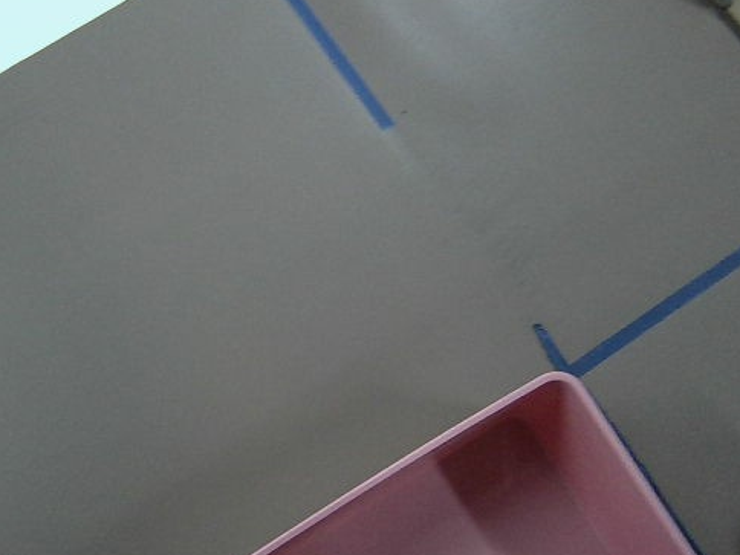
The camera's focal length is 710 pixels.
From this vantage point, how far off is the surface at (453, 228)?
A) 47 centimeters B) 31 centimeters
A)

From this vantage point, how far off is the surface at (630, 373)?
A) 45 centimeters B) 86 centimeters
A)

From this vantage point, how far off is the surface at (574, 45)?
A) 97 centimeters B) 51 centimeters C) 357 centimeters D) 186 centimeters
B)

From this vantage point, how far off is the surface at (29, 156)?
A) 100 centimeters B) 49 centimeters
B)

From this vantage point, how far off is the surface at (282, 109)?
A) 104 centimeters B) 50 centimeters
B)

